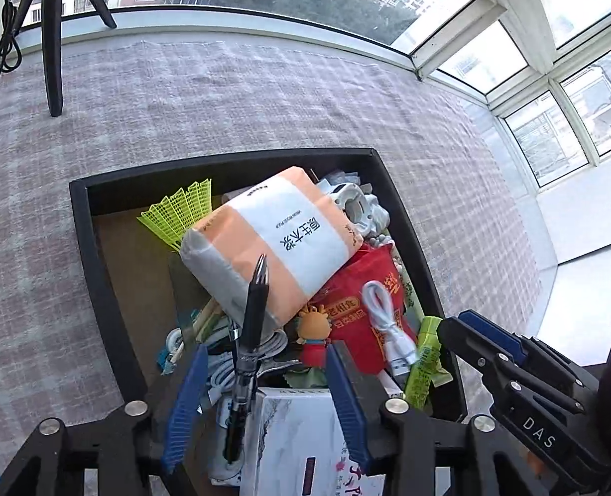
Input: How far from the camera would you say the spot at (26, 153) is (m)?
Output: 0.188m.
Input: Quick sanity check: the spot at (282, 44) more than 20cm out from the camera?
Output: Yes.
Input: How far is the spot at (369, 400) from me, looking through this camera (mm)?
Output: 81mm.
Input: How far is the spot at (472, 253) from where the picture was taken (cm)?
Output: 51.2cm.
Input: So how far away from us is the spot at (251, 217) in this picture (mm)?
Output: 190mm.
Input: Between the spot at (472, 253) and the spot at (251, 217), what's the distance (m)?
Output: 0.473m.
